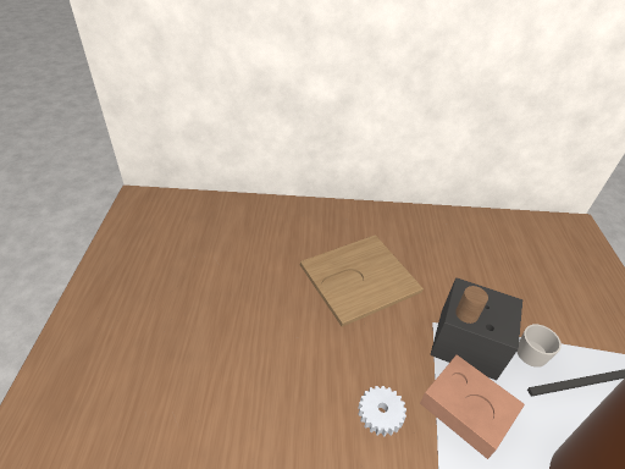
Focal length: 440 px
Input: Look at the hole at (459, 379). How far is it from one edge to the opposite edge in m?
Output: 0.02 metres.
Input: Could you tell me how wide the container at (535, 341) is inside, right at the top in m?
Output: 0.04 metres.
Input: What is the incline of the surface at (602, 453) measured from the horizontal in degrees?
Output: 88 degrees.
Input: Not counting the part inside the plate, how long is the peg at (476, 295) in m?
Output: 0.04 metres.
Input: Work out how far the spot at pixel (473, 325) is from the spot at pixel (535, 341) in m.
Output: 0.14 metres.
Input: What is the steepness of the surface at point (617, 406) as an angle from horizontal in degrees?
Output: 88 degrees.
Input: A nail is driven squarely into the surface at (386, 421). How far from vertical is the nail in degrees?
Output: 1 degree.
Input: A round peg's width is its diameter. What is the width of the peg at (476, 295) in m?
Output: 0.03 metres.
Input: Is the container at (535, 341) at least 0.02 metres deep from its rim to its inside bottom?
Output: Yes.
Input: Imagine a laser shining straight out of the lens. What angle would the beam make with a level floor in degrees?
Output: 44 degrees.
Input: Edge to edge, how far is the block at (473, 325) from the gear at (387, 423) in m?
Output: 0.08 metres.
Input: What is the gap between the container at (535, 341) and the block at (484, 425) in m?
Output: 0.08 metres.
